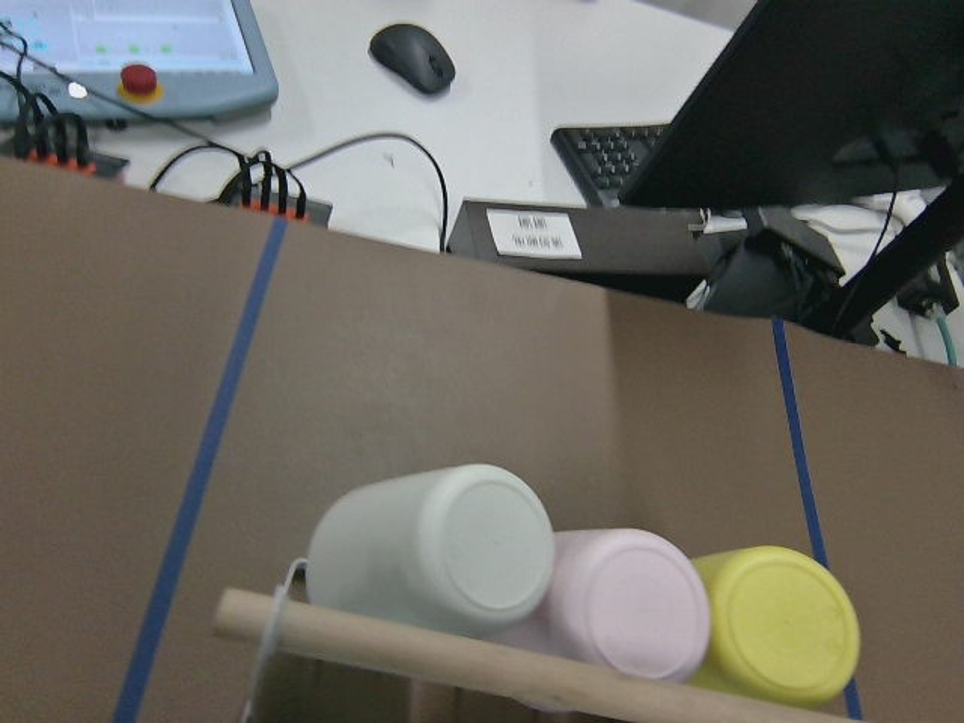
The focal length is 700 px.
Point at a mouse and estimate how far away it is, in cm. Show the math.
Location: (407, 48)
Opposite edges: (380, 30), (450, 80)
Apparent span = √((450 − 380)² + (80 − 30)²) = 86 px
Real span ≈ 9.4 cm
Distance = focal length × real span / apparent span = 700 × 9.4 / 86 = 76.5 cm
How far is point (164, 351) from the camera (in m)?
0.416
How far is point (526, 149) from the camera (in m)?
0.775
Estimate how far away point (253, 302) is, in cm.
45.2
